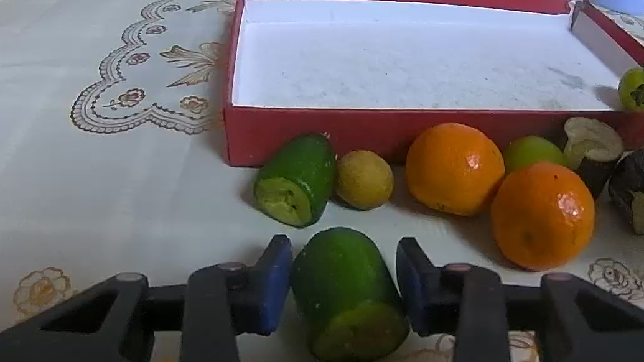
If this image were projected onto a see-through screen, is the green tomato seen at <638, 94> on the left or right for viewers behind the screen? left
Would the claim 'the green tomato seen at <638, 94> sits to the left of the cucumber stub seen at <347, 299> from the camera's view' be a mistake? yes
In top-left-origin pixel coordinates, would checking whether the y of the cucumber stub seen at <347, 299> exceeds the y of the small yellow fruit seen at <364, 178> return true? yes
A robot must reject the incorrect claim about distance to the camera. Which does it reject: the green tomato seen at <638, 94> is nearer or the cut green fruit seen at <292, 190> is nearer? the green tomato is nearer
